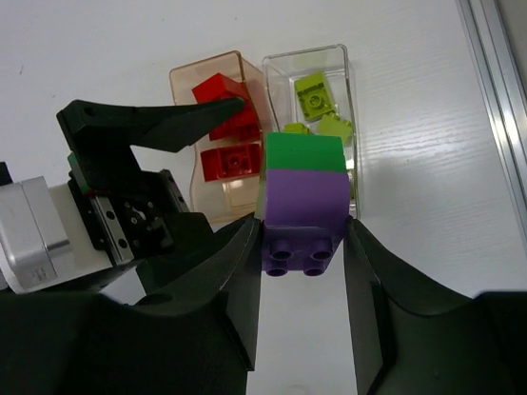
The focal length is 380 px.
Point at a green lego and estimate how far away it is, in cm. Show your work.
Location: (311, 88)
Endpoints: (307, 76), (321, 115)
Apparent size = sqrt((321 - 307)^2 + (115 - 76)^2) = 41 px
True size ≈ 4.3 cm
Depth = focal length * true size / apparent size = 380 * 4.3 / 41 = 39.9 cm
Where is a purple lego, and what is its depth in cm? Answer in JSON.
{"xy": [307, 202], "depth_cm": 13.9}
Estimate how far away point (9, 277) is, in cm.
16.6
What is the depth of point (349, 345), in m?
0.397
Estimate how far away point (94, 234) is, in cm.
21.5
